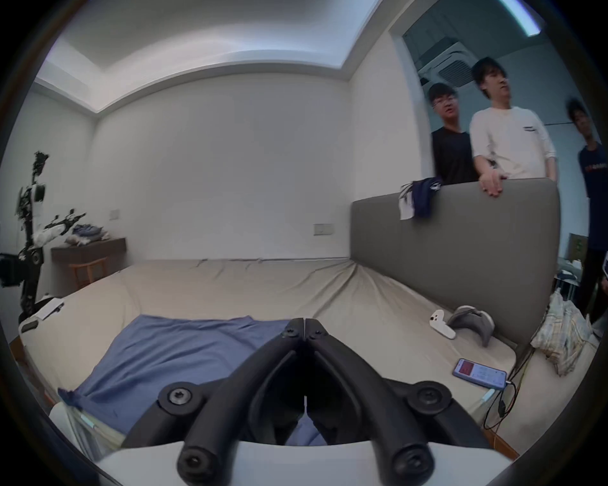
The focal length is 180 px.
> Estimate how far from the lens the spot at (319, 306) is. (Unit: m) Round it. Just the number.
0.7
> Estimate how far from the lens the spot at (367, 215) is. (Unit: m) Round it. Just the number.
1.2
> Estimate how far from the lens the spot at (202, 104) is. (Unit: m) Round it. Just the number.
1.2
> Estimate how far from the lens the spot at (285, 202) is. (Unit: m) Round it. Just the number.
1.5
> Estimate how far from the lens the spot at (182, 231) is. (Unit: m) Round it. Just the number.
1.4
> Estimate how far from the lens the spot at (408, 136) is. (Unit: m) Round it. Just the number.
0.8
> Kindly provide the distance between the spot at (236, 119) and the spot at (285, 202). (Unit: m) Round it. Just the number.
0.9
